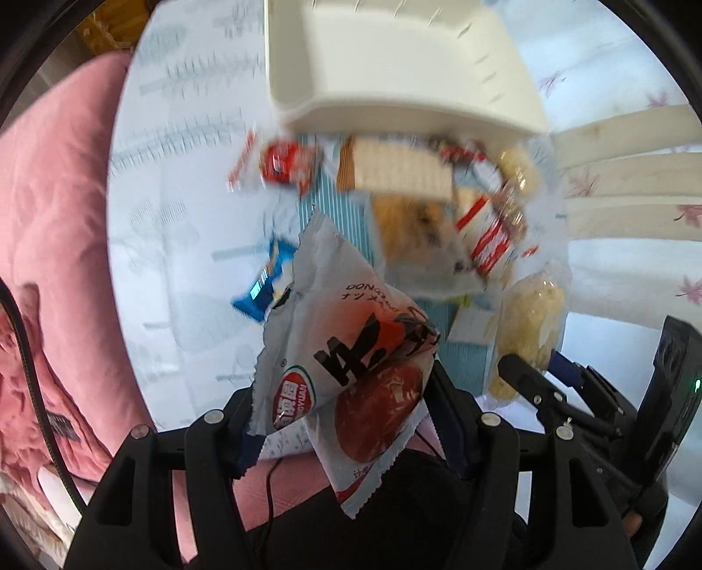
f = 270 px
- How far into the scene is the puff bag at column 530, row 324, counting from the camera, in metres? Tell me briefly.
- I'd say 0.147 metres.
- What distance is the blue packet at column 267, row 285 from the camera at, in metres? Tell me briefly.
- It's 0.235 metres away.
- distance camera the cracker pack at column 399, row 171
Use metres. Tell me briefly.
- It's roughly 0.253 metres from the lens.
